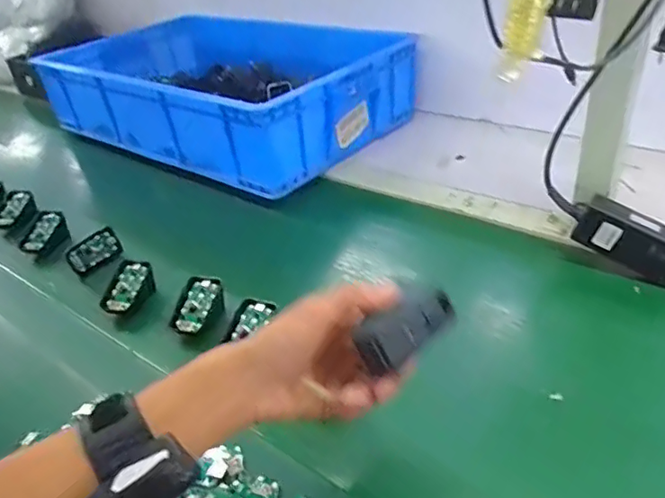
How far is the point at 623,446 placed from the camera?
24.52 inches

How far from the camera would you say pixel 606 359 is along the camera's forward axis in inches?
24.71

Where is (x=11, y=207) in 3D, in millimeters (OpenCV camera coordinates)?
(-474, -62, 819)

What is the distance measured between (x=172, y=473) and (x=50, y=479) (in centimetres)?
8.2

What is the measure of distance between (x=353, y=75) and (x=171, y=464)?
686mm

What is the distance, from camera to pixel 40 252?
30.06 inches

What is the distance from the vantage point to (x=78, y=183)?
1.04 m

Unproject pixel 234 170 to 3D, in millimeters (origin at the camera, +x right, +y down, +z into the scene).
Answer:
(-142, -114, 802)

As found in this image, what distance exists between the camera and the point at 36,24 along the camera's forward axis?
1.56 m

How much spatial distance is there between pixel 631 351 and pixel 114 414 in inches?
21.60

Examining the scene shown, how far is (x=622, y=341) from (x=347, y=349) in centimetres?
39.9

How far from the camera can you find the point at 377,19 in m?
1.76

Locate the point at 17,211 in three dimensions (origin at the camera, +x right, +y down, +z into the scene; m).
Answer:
(-0.471, -0.056, 0.830)

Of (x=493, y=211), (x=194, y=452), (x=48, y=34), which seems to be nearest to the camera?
(x=194, y=452)

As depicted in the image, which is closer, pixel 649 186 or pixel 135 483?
pixel 135 483

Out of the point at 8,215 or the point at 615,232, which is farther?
the point at 8,215

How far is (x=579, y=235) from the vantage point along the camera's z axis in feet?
1.99

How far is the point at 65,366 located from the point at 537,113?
3.226ft

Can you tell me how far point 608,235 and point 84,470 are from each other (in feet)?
1.74

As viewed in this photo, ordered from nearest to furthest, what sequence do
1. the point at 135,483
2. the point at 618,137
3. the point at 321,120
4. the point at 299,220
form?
the point at 135,483 < the point at 618,137 < the point at 321,120 < the point at 299,220

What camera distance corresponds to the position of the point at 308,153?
0.82m

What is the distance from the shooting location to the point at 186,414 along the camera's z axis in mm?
335

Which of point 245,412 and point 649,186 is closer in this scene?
point 245,412
